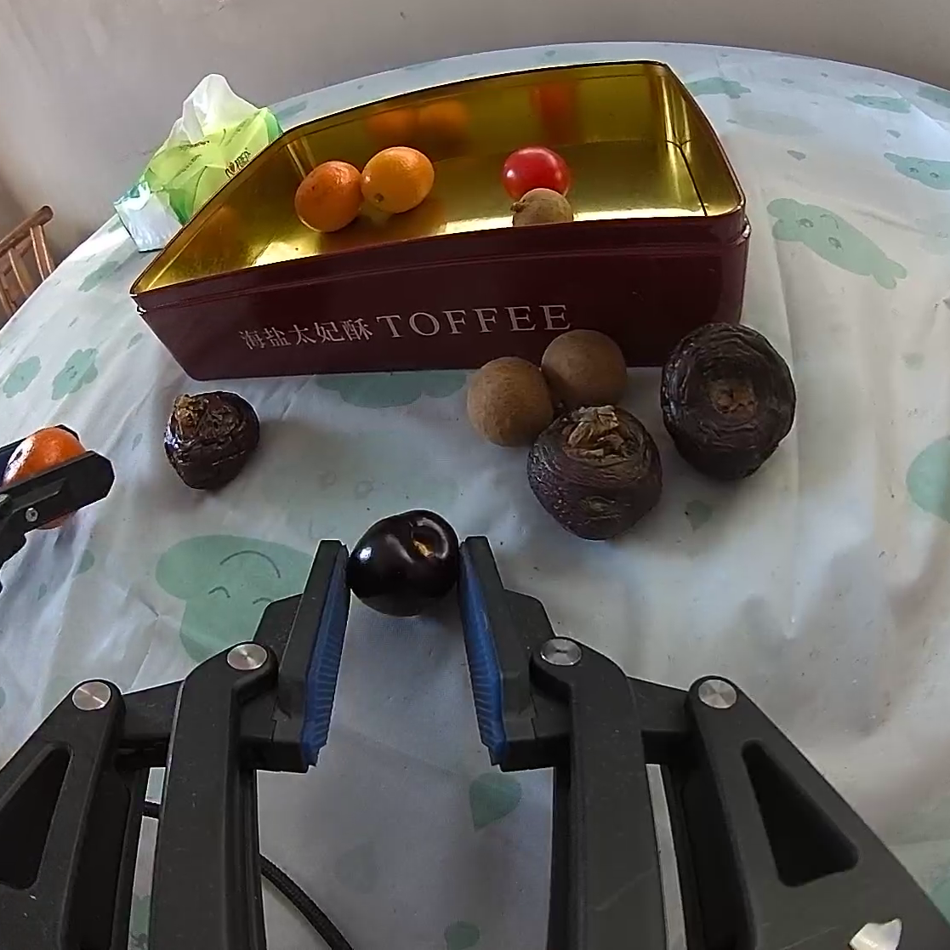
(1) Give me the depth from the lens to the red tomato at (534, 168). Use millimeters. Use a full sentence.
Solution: The camera is separated from the red tomato at (534, 168) by 206mm.
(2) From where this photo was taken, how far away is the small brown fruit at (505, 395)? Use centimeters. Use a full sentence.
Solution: The z-distance from the camera to the small brown fruit at (505, 395) is 13.7cm.
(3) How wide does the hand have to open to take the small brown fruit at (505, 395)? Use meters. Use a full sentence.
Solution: The span of the small brown fruit at (505, 395) from edge to edge is 0.023m.
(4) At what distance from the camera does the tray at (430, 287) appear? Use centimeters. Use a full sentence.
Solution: Seen from the camera, the tray at (430, 287) lies at a depth of 15.1cm.
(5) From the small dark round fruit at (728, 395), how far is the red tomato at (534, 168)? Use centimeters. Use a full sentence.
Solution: In the real scene, the small dark round fruit at (728, 395) and the red tomato at (534, 168) are separated by 14.4cm, point to point.
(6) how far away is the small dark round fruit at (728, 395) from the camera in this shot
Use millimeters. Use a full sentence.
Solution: The small dark round fruit at (728, 395) sits 110mm from the camera.
